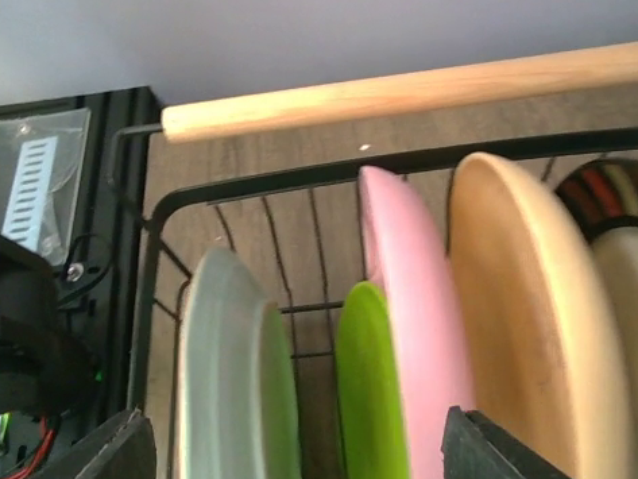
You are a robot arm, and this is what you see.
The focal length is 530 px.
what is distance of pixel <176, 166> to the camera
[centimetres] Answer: About 48.7 cm.
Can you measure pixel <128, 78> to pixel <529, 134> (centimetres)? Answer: roughly 39.5 cm
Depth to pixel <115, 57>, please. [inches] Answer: It's about 20.3 in away.
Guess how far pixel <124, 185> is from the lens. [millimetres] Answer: 483 mm or so.
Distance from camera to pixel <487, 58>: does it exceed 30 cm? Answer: yes
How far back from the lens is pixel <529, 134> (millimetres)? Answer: Close to 471 mm.
